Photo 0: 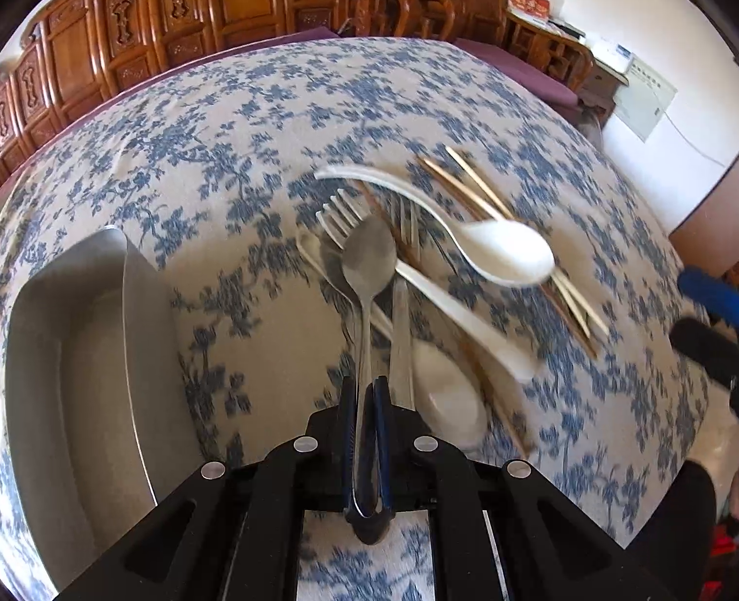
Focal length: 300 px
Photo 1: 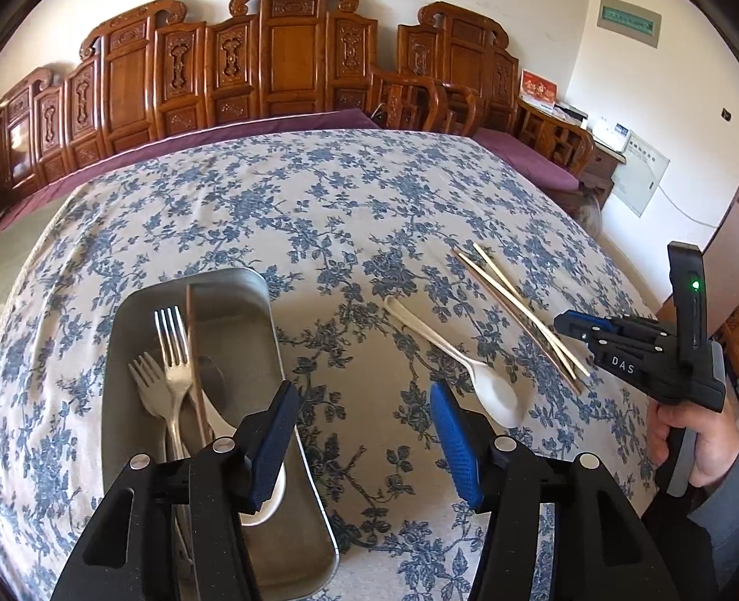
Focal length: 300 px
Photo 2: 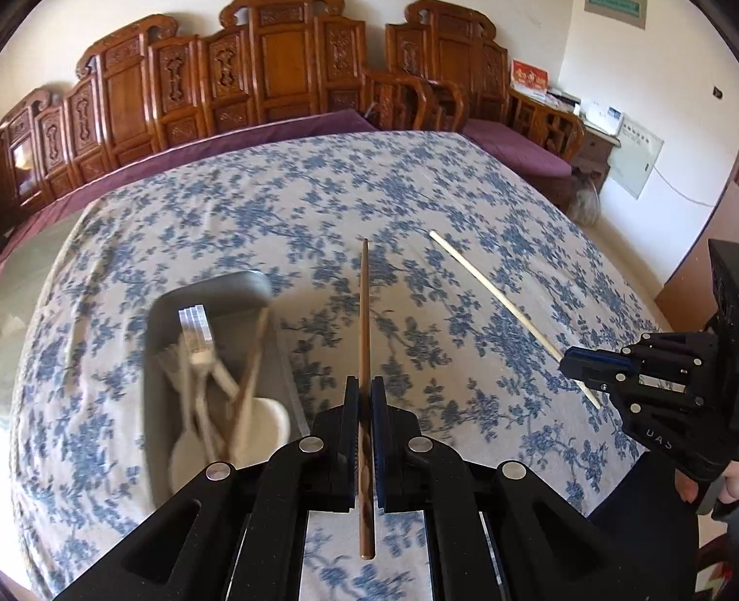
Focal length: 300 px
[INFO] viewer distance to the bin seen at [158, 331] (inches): 8.9
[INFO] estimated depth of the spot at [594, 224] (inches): 57.6
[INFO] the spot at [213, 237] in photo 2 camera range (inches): 14.4
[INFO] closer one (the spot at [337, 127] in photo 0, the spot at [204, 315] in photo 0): spot at [204, 315] in photo 0
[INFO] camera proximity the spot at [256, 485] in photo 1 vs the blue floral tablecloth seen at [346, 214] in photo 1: spot at [256, 485] in photo 1
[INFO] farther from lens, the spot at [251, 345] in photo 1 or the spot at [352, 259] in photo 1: spot at [352, 259] in photo 1
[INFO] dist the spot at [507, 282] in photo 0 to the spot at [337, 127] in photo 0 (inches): 8.1
